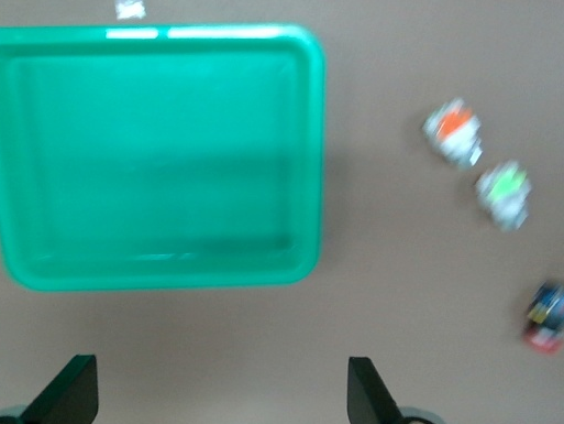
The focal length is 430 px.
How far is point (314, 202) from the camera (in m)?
0.446
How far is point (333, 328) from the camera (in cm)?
52.0
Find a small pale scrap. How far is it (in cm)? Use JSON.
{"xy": [129, 1], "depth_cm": 40.4}
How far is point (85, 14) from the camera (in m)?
0.405
